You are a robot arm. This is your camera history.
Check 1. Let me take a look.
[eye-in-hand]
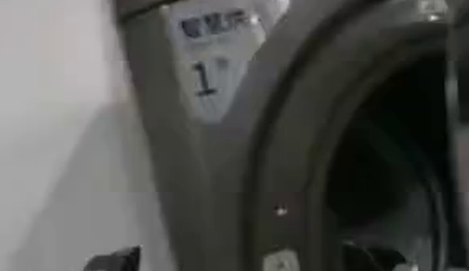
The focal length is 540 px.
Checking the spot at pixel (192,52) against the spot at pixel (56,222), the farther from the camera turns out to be the spot at pixel (56,222).
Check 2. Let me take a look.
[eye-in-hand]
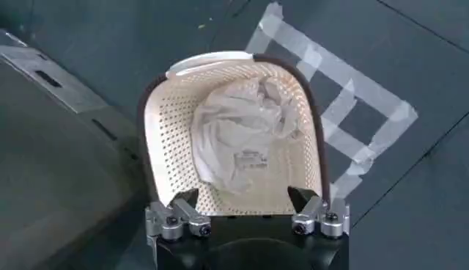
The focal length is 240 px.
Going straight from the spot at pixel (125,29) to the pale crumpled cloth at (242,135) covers 0.374 meters.
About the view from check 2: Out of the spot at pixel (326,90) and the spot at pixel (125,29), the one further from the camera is the spot at pixel (125,29).
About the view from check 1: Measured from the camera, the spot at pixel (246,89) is 0.508 meters away.
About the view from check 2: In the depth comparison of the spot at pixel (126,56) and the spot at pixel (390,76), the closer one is the spot at pixel (390,76).
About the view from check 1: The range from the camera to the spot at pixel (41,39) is 1.240 meters.
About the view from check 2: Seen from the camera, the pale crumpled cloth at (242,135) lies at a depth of 0.454 meters.
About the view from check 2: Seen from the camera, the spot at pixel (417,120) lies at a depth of 0.423 meters.
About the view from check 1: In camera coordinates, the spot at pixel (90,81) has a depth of 1.249 meters.
